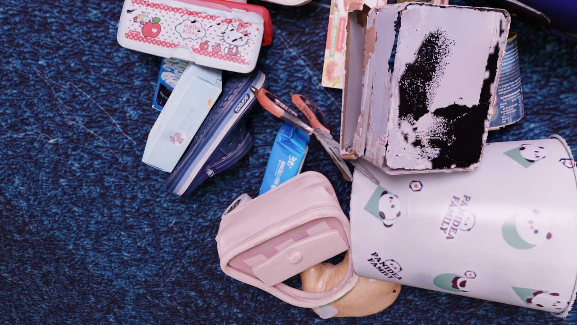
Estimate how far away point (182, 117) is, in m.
0.61
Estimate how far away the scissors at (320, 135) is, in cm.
56.6
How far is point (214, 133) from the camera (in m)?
0.61
